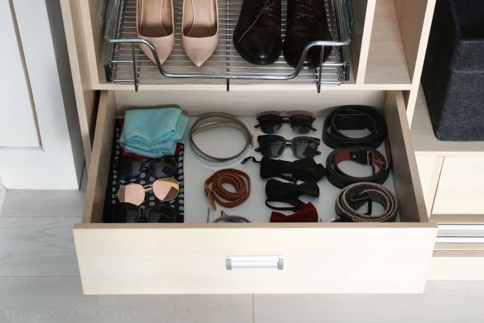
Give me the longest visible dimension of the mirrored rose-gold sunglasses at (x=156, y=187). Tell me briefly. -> Approximately 0.14 m.
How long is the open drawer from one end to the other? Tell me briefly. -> About 0.71 m, I think.
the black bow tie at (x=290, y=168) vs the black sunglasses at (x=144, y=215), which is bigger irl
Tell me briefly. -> The black bow tie comes out bigger.
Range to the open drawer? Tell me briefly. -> It's 2.11 m away.
